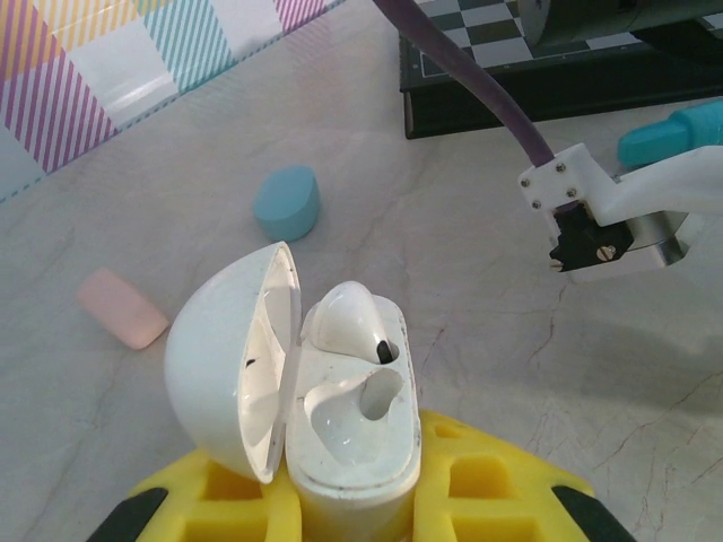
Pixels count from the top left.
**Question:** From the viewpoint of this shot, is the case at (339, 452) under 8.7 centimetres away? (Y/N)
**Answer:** Y

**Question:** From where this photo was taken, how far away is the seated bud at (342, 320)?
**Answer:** About 8 centimetres

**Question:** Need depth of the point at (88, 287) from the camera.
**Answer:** About 25 centimetres

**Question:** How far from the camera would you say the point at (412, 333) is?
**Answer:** About 23 centimetres

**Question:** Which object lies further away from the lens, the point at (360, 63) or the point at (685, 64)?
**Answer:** The point at (360, 63)

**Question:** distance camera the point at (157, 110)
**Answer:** About 52 centimetres

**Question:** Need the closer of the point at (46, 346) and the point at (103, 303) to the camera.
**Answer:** The point at (103, 303)

